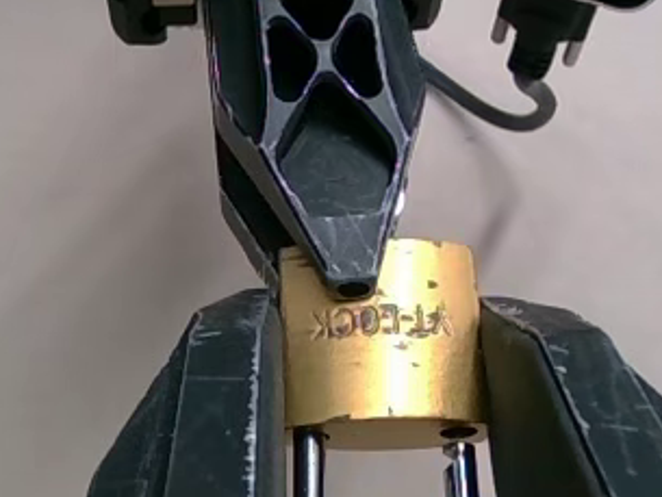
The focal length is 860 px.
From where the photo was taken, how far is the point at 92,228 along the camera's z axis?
23.9 centimetres

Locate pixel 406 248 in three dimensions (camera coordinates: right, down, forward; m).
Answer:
(0.009, 0.000, 0.108)

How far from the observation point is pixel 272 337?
0.094 m

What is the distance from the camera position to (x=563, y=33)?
0.191 m

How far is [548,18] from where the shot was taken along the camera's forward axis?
0.189 metres

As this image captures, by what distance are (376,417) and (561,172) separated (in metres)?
0.214

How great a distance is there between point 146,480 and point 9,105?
0.215 meters

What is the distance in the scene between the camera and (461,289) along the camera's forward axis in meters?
0.109

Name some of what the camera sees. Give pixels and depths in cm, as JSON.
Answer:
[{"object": "brass padlock", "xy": [380, 348], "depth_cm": 10.0}]

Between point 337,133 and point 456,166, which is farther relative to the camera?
point 456,166

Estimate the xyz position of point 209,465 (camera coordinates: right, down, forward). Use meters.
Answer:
(-0.010, 0.017, 0.066)

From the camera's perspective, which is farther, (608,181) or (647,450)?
(608,181)

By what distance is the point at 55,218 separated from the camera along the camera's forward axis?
0.782 feet

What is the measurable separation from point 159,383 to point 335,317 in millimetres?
27

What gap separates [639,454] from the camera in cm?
6.8

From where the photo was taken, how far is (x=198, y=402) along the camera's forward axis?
0.240ft

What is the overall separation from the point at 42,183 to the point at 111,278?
0.121 ft

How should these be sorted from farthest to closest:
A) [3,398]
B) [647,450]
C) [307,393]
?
[3,398]
[307,393]
[647,450]
